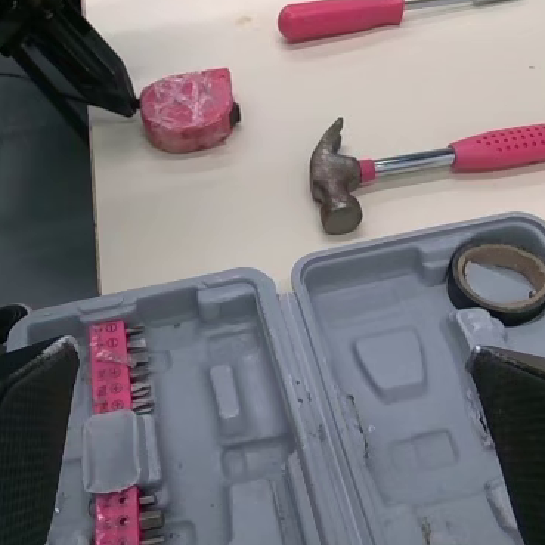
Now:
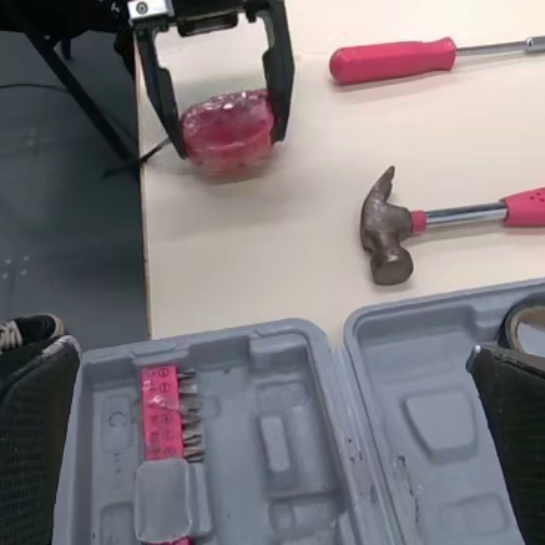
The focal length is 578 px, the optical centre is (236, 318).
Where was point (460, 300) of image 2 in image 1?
[407, 242]
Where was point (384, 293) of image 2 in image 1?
[334, 241]
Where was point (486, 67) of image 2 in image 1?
[434, 19]
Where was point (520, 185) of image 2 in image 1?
[467, 130]
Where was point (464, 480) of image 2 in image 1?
[414, 416]
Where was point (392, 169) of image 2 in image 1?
[340, 120]
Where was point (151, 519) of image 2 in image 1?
[99, 470]
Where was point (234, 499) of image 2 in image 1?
[184, 449]
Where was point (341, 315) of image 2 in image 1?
[289, 262]
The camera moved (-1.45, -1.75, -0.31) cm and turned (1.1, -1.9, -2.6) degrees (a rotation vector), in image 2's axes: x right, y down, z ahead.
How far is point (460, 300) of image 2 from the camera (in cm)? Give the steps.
Match in image 1: (407, 242)
Lens distortion: small
Corrected for the turn = (407, 242) rotated by (-1.1, 1.9, 2.6) degrees = (431, 261)
Parallax in y = 261 − 300 = -39 px
Pixels from centre = 261 − 318 = -57 px
Depth = (focal length × move down − pixels from centre × move ahead) ÷ parallax = (578 × (-1.75) − (-57) × (-0.31)) ÷ (-39) = (-1011.5 − 17.67) ÷ (-39) = -1029.17 ÷ (-39) = 26.4 cm
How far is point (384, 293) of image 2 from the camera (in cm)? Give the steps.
Match in image 1: (334, 241)
Lens distortion: small
Corrected for the turn = (334, 241) rotated by (-1.1, 1.9, 2.6) degrees = (357, 257)
Parallax in y = 257 − 293 = -36 px
Pixels from centre = 257 − 318 = -61 px
Depth = (focal length × move down − pixels from centre × move ahead) ÷ parallax = (578 × (-1.75) − (-61) × (-0.31)) ÷ (-36) = (-1011.5 − 18.91) ÷ (-36) = -1030.41 ÷ (-36) = 28.6 cm
